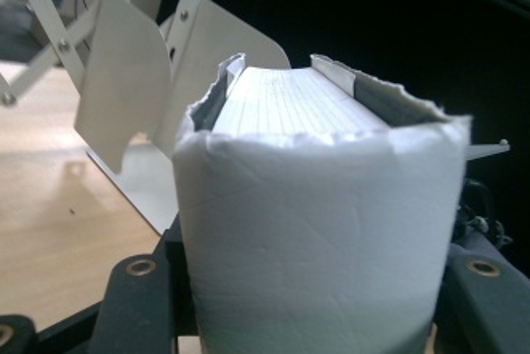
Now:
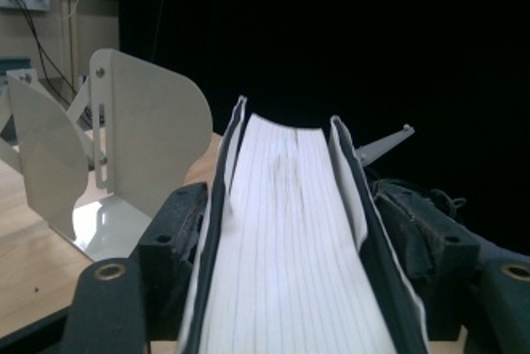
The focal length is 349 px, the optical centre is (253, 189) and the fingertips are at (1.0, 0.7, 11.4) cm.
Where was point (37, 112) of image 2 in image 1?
[119, 34]
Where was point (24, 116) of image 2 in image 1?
[104, 34]
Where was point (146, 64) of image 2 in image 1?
[230, 16]
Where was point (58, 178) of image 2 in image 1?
[112, 111]
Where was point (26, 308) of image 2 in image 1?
[61, 227]
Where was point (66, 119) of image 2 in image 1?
[160, 47]
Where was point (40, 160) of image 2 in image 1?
[102, 87]
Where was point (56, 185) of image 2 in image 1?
[109, 117]
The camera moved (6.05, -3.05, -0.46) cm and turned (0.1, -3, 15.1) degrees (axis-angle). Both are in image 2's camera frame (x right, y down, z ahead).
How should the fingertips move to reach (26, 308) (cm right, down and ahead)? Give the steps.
Match in image 1: (61, 227)
Lens distortion: small
Without the rotation = (61, 227) rotated by (-0.1, 3, -15.1) degrees = (100, 272)
Parallax in x = 100 - 26 = 74 px
Pixels from centre = 100 - 253 = -153 px
Depth = (focal length · move right - pixels from centre · move ahead) / parallax = (349 · 6.05 - (-153) · (-0.46)) / 74 = (2111.45 - 70.38) / 74 = 2041.07 / 74 = 27.6 cm
Right of the camera ≈ -18.2 cm
Down from the camera ≈ 9.5 cm
Offset = (right, down, depth) - fingertips = (-18.2, 9.5, 27.6) - (1.0, 0.7, 11.4) = (-19.2, 8.8, 16.2) cm
Is that point where the fingertips would close? no
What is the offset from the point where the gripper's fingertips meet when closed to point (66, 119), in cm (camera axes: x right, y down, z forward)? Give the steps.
Match in image 1: (160, 47)
Lens distortion: small
Without the rotation = (160, 47) rotated by (-0.1, 3, -15.1) degrees = (146, 76)
Parallax in x = 146 - 66 = 80 px
Pixels from centre = 146 - 253 = -107 px
Depth = (focal length · move right - pixels from centre · move ahead) / parallax = (349 · 6.05 - (-107) · (-0.46)) / 80 = (2111.45 - 49.22) / 80 = 2062.23 / 80 = 25.8 cm
Right of the camera = (x - centre x) · depth / focal length = (66 - 253) · 25.8 / 349 = -13.8 cm
Down from the camera = (y - centre y) · depth / focal length = (119 - 189) · 25.8 / 349 = -5.2 cm
Offset = (right, down, depth) - fingertips = (-13.8, -5.2, 25.8) - (1.0, 0.7, 11.4) = (-14.8, -5.9, 14.4) cm
Is that point where the fingertips would close? no
